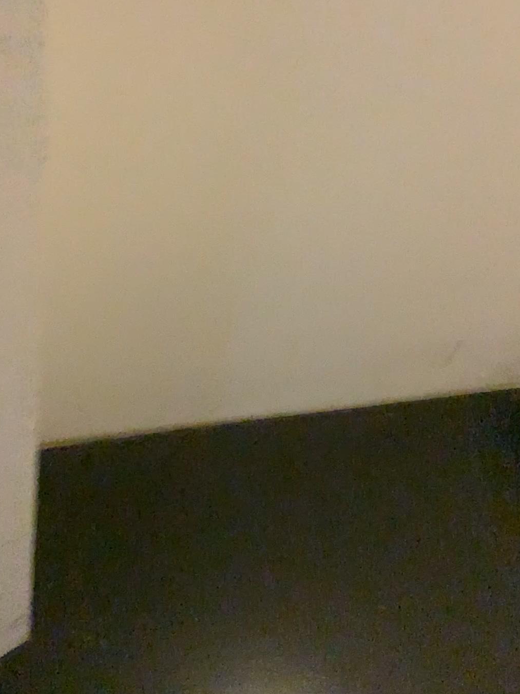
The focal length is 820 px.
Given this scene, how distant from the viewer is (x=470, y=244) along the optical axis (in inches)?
58.6

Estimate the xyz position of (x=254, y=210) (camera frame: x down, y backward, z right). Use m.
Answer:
(-0.21, -1.28, -0.01)

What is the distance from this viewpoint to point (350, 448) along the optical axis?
169 cm

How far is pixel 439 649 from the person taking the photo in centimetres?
141

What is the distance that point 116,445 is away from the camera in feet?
5.13

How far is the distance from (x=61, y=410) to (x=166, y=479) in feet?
0.78

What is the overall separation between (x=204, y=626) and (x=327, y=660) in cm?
21

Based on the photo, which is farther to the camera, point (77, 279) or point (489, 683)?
point (489, 683)

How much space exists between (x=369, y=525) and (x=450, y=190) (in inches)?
25.3

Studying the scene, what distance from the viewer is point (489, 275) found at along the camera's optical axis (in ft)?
5.16

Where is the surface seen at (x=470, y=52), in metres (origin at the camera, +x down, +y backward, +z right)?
(-0.42, -1.17, 0.30)

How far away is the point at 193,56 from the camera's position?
105 centimetres

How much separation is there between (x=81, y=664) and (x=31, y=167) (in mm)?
878

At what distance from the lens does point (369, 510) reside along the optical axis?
62.6 inches

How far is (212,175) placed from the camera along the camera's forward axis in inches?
47.4

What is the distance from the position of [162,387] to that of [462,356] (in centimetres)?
66

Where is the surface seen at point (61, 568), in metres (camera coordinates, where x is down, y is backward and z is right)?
(0.37, -1.36, -0.33)

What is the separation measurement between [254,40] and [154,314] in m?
0.49

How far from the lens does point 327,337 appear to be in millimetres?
1566
